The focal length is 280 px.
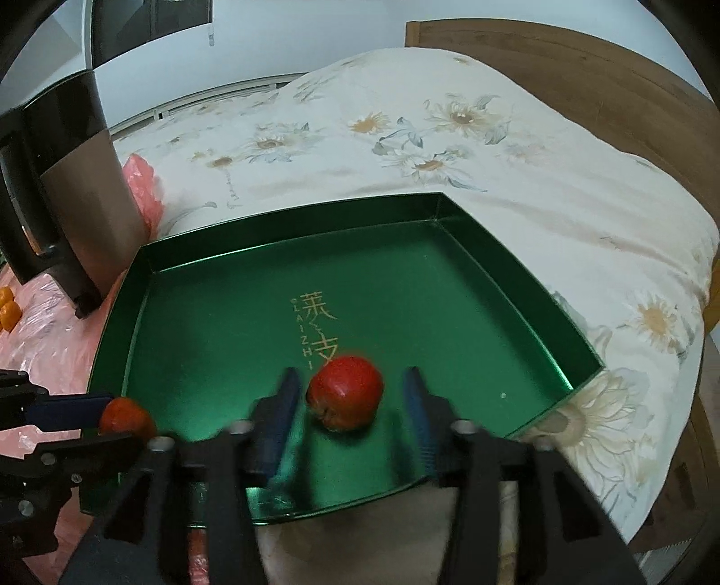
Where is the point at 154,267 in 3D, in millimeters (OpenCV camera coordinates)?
(-185, -32, 210)

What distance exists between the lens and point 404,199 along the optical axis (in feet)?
0.82

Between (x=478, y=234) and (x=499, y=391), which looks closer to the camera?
(x=499, y=391)

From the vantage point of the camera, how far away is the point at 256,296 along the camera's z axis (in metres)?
0.20

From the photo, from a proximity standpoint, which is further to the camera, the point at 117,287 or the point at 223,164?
the point at 223,164

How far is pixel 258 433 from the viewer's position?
0.250ft

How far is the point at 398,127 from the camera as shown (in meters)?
0.43

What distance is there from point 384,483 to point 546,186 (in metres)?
0.41

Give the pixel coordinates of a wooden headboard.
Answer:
[585,90]

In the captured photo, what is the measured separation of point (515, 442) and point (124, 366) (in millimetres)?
223

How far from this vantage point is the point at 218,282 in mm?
204

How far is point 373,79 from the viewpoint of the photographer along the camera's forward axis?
1.750 ft

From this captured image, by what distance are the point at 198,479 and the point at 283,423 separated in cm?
3.5

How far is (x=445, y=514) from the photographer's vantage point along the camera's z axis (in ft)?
0.31

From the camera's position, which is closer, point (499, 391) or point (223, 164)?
point (499, 391)

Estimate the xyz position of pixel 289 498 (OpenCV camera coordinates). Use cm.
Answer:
(-3.0, 9.3, 10.4)

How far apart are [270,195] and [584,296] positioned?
338 millimetres

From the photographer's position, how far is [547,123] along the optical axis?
36.9cm
